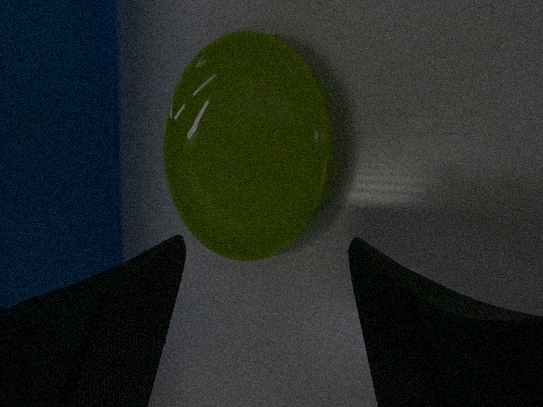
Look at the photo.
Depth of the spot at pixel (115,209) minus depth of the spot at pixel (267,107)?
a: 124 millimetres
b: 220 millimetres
a
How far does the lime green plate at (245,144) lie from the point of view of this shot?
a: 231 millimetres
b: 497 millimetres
a
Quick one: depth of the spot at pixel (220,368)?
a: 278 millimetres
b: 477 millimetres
a
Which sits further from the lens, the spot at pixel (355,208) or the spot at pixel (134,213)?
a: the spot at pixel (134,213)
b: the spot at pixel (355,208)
a
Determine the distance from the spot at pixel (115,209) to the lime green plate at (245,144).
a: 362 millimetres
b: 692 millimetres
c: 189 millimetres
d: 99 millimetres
c
